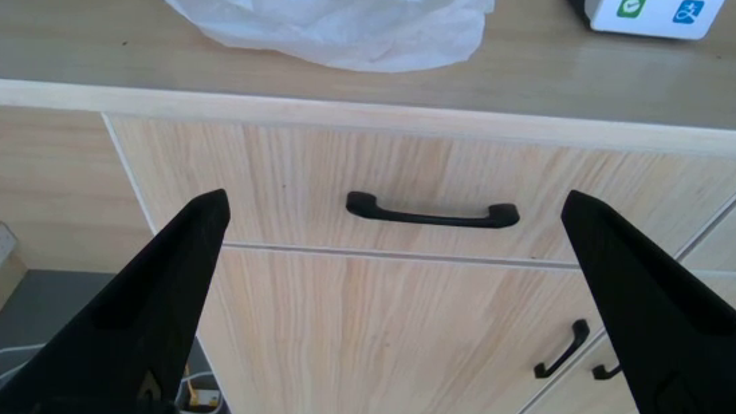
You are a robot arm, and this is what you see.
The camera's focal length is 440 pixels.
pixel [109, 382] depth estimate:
0.067 meters
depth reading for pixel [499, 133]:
0.281 meters
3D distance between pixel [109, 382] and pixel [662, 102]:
0.350 meters
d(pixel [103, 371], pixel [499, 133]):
0.258 meters
